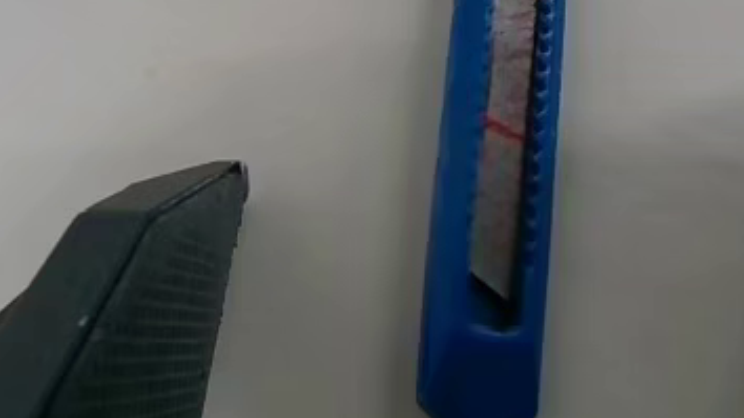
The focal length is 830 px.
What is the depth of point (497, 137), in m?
0.096
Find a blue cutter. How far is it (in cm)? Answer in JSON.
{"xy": [478, 383], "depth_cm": 8.8}
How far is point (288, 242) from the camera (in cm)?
10.0
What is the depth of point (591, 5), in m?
0.111
